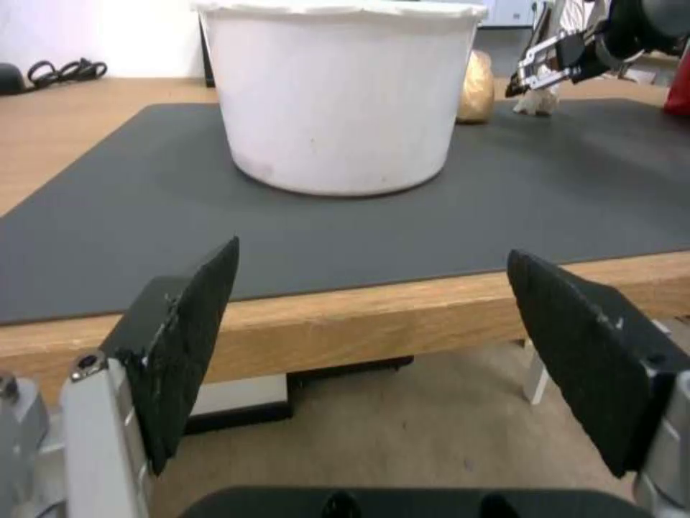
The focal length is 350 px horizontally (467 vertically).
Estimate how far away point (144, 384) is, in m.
0.076
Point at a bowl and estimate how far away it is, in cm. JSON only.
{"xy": [338, 93], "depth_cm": 22.1}
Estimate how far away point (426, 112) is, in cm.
24.5
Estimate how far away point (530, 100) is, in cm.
48.6
